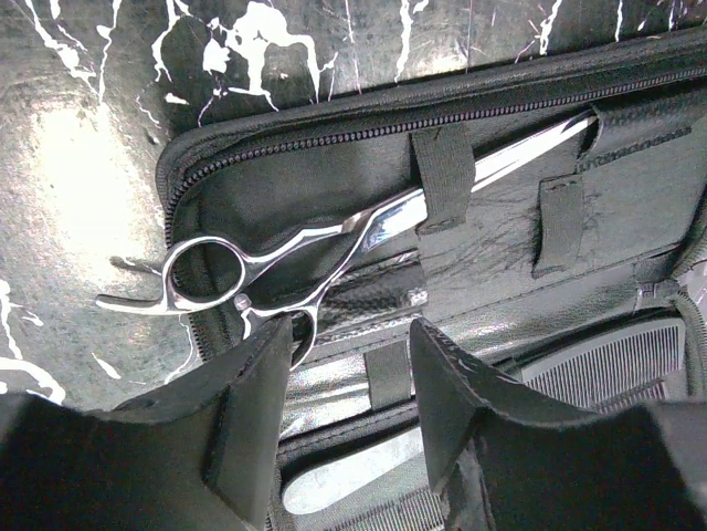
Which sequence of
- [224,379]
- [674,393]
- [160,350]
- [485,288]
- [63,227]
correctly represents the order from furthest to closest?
1. [674,393]
2. [485,288]
3. [160,350]
4. [63,227]
5. [224,379]

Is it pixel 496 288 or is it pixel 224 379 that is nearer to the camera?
pixel 224 379

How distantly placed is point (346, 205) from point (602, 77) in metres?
0.094

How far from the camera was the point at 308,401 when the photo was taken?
0.554 ft

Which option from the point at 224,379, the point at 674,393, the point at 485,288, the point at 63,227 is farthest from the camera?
the point at 674,393

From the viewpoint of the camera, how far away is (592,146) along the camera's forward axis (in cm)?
14.8

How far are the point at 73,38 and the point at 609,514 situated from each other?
0.446ft

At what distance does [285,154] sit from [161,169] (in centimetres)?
3.5

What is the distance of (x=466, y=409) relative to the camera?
0.076m

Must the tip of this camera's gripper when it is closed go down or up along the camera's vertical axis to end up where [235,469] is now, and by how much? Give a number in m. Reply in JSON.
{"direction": "down", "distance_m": 0.018}

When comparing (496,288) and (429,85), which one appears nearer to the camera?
(429,85)

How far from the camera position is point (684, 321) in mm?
209

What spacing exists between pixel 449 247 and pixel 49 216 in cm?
12.6

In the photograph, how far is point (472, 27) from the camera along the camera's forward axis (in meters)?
0.130

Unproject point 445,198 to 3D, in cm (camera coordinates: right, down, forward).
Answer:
(2.9, -2.3, 14.0)

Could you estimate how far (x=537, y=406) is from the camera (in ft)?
0.236

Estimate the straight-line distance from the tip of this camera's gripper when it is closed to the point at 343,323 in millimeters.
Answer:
8

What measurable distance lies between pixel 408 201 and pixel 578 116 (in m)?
0.065

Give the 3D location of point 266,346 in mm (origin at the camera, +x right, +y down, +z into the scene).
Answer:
(-22, 20, 109)

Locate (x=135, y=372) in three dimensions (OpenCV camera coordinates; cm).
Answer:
(-7.8, 3.6, 15.1)

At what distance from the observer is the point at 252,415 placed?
0.093 m

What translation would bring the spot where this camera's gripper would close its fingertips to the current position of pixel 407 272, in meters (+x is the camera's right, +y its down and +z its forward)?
(0.021, -0.018, 0.006)

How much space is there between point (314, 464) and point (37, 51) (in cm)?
16.0

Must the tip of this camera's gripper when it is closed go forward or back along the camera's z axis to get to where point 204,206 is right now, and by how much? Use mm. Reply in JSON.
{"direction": "back", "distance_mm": 26}

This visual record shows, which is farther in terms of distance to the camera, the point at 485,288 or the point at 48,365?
the point at 485,288

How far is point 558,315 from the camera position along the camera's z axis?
19.3cm

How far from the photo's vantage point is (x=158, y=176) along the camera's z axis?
12.1 cm
